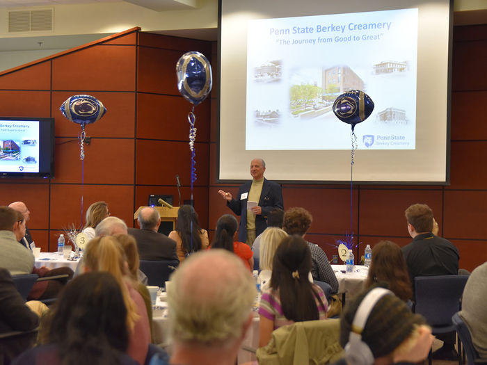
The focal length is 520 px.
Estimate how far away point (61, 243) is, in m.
5.668
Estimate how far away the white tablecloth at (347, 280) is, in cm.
440.6
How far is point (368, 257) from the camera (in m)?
4.922
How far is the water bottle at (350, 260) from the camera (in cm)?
471.5
